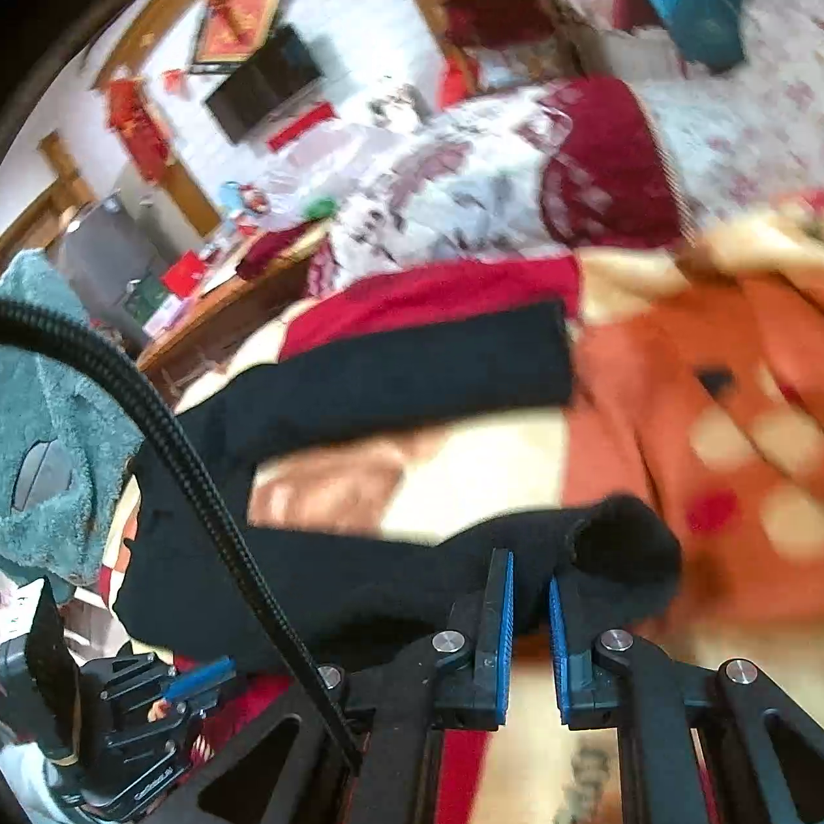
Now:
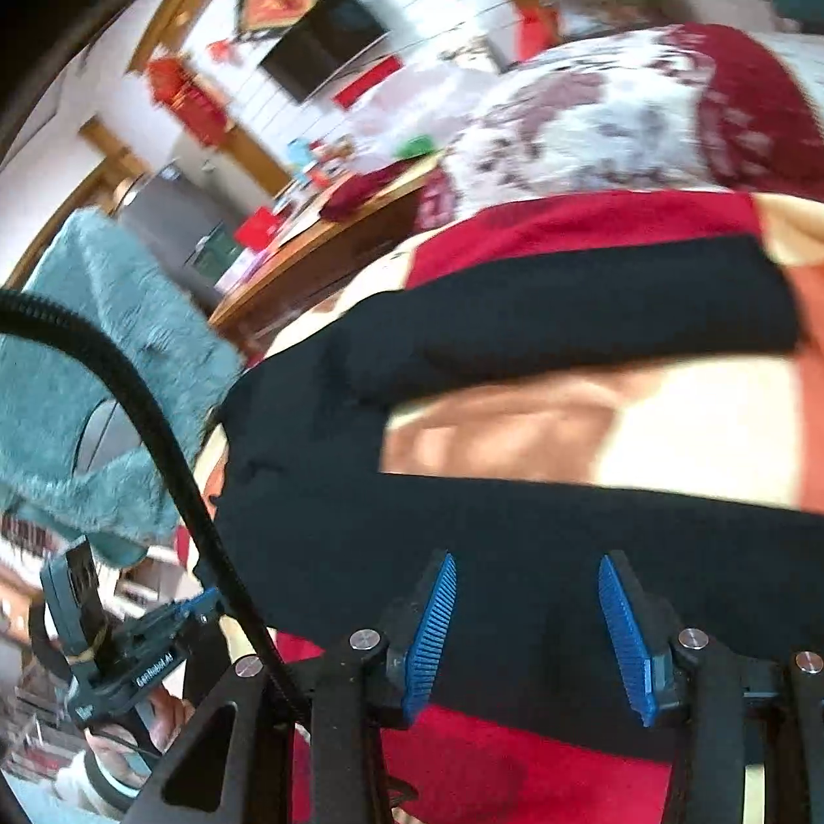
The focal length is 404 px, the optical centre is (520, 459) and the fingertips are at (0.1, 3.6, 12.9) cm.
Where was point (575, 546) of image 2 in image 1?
[363, 588]
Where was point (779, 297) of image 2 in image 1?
[561, 360]
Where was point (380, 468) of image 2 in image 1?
[246, 519]
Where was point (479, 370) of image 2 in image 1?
[319, 434]
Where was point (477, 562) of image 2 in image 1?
[298, 605]
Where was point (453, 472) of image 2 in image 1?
[290, 525]
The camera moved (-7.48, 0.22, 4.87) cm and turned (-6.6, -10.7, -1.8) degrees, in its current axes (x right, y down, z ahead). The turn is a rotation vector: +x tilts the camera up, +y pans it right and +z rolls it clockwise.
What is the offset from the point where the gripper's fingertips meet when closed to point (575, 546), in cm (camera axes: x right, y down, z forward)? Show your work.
Same point in image 1: (363, 588)
Lens distortion: too large to triangulate
Estimated depth ≈ 17.2 cm
Right of the camera = (x − centre x) × depth ÷ focal length = (575 − 520) × 17.2 ÷ 404 = 2.3 cm
Down from the camera = (y − centre y) × depth ÷ focal length = (546 − 459) × 17.2 ÷ 404 = 3.7 cm
From the fingertips = (right, down, depth) − fingertips = (2.3, 3.7, 17.2) − (0.1, 3.6, 12.9) = (2.2, 0.1, 4.3) cm
If I closed now, would that point be between the fingertips? no
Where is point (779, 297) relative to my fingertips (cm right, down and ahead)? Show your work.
Same point in image 1: (561, 360)
Lens distortion: too large to triangulate
Estimated depth ≈ 17.1 cm
Right of the camera ≈ 14.0 cm
Down from the camera ≈ -8.7 cm
From the fingertips = (right, down, depth) − fingertips = (14.0, -8.7, 17.1) − (0.1, 3.6, 12.9) = (13.9, -12.3, 4.2) cm
If I closed now, would that point be between the fingertips? no
